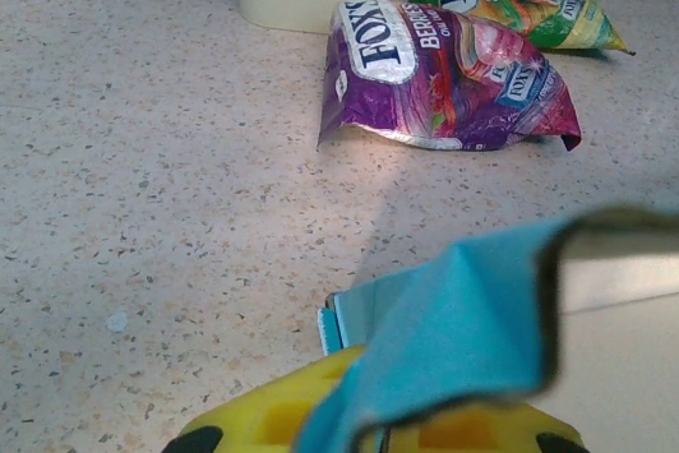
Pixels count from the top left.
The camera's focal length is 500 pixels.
How far away from the viewer does the purple sweet packet near (424, 75) sit?
Answer:
Approximately 10.1 in
Give an estimate of the overall length of the purple sweet packet near (424, 75).
Answer:
Approximately 5.3 in
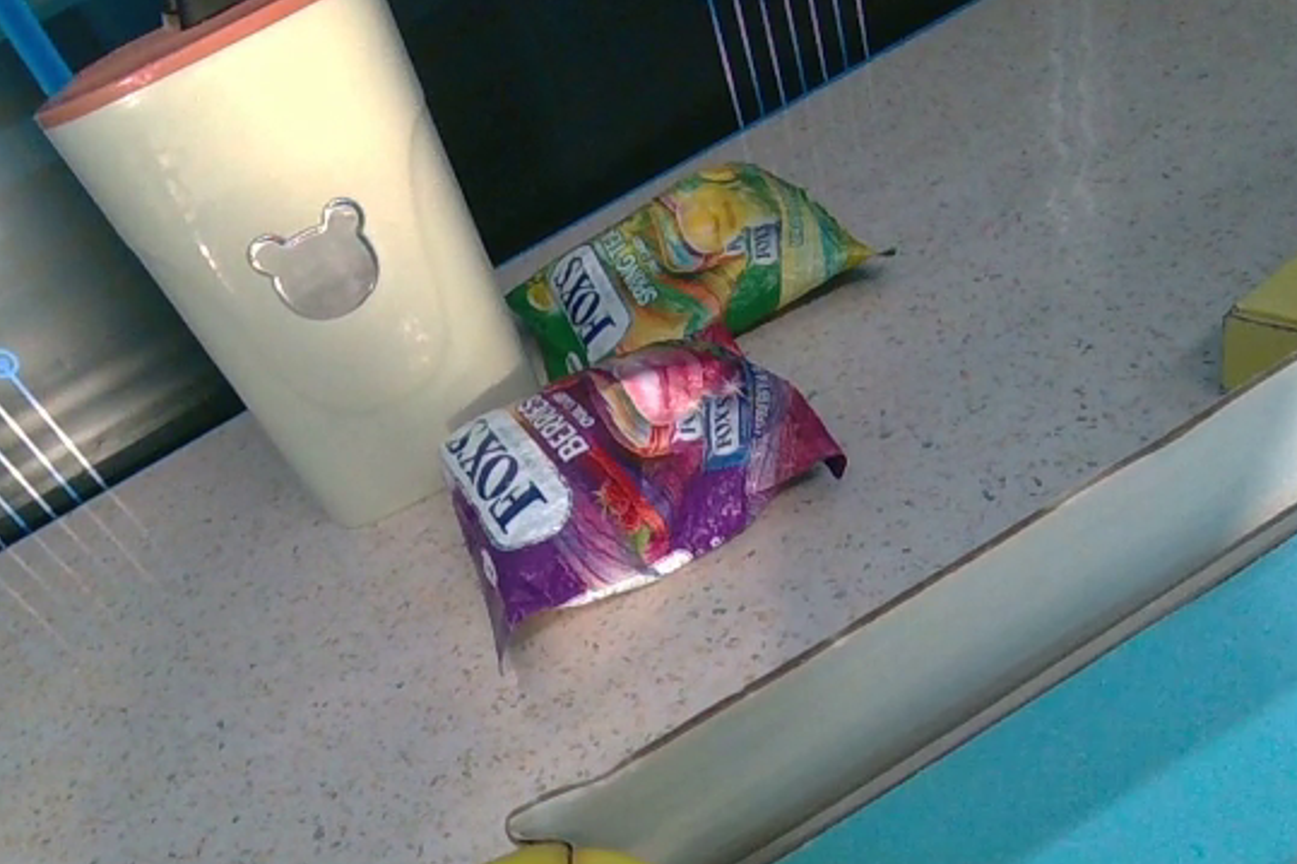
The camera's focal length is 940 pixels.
How far away from the viewer does the purple sweet packet near (641, 460) sit?
Answer:
Approximately 13.7 in
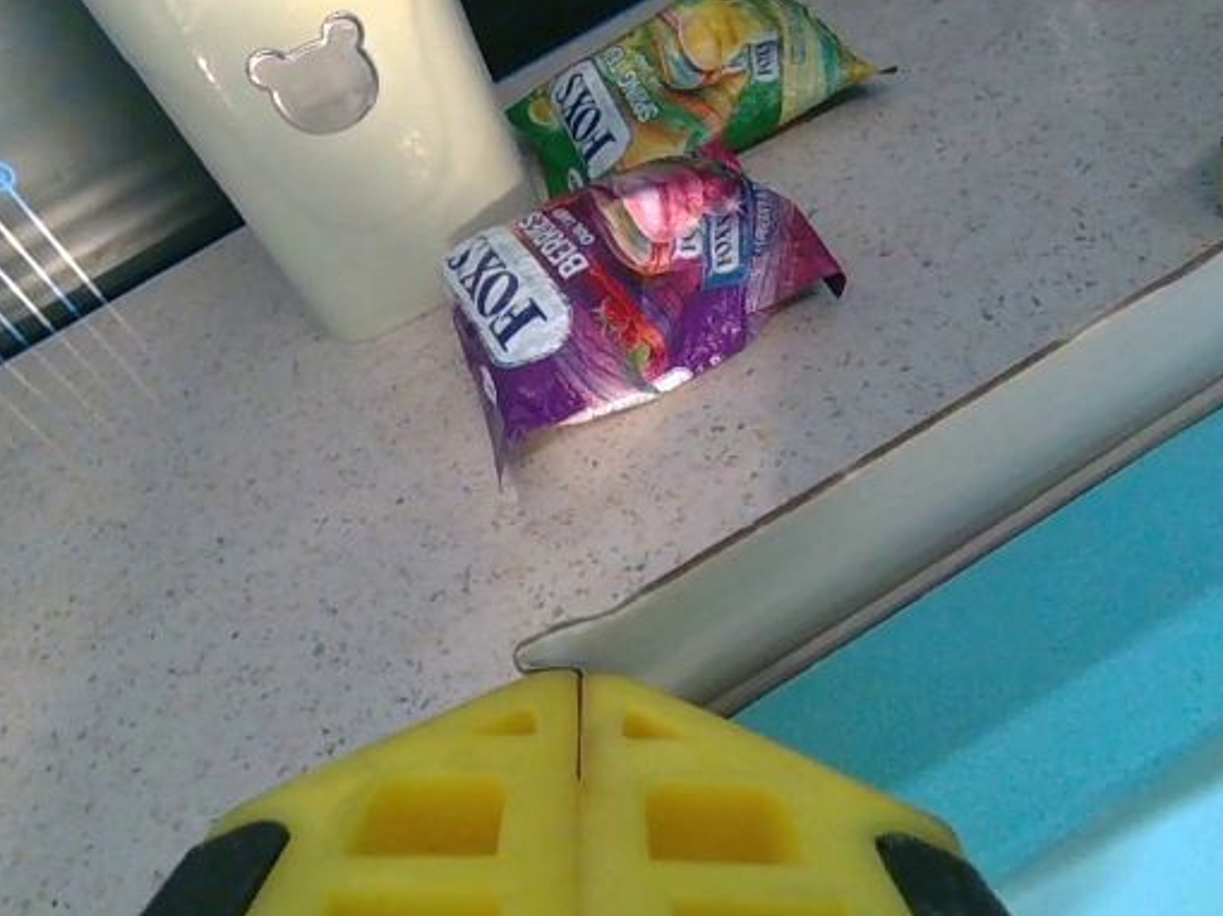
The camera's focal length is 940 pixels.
How far away from the viewer does the purple sweet packet near (646, 276) sit?
Answer:
Approximately 13.7 in
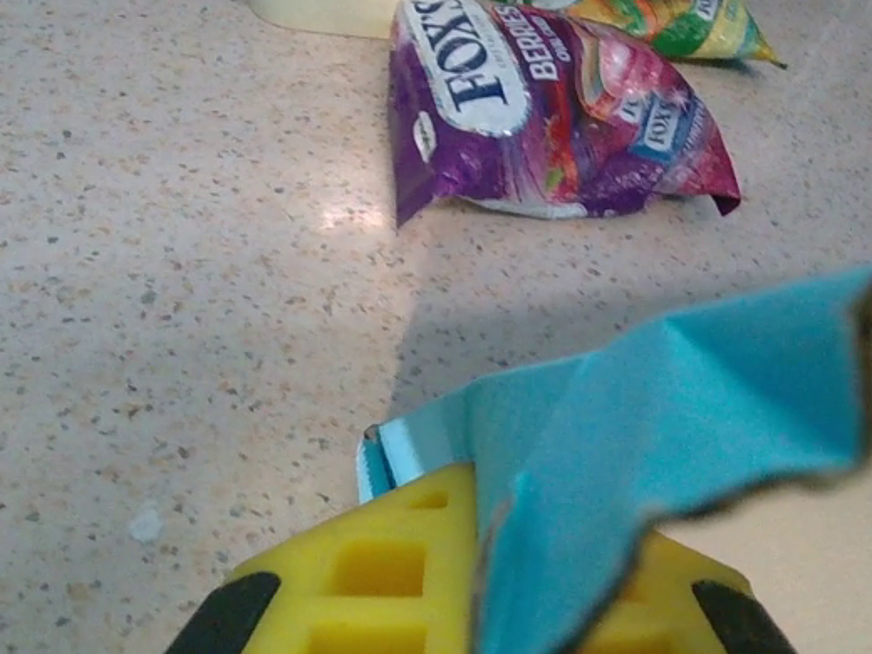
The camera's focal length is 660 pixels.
How far away from the viewer does the purple sweet packet near (540, 113) sit?
Answer:
Approximately 9.6 in
